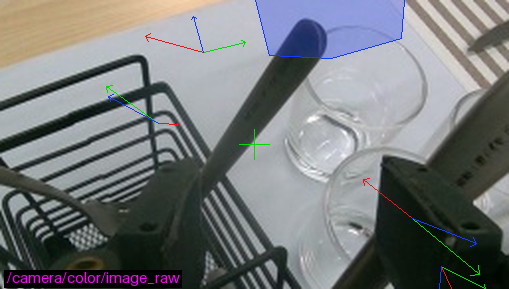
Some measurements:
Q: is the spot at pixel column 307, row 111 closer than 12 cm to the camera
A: no
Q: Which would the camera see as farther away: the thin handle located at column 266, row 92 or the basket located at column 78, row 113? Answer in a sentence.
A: The basket is farther.
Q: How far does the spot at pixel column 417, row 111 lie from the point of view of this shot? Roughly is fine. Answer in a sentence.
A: That's 24 cm.
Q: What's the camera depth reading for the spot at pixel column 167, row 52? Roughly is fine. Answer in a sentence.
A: Its depth is about 35 cm.
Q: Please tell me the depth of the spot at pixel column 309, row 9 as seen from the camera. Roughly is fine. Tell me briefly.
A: 39 cm or so.
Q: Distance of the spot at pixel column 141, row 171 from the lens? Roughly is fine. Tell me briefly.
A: Approximately 28 cm.
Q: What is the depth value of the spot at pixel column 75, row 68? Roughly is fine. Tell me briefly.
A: Close to 33 cm.
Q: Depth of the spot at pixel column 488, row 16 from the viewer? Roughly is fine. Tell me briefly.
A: Somewhere near 41 cm.
